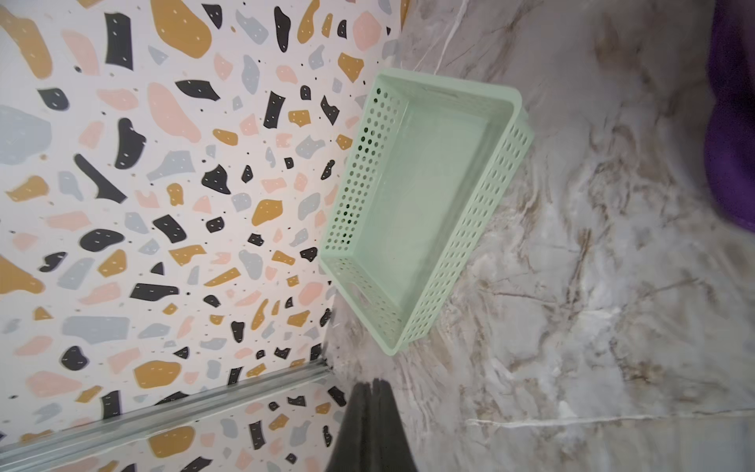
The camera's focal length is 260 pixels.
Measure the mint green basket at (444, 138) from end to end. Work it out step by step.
True size ~ 33.5 cm
Opposite edges: (349, 303), (469, 81)
Size in the image = sqrt((469 - 349)**2 + (303 - 81)**2) = 252 px
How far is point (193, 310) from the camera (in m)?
0.465
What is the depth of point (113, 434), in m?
0.444
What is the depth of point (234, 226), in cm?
45.5
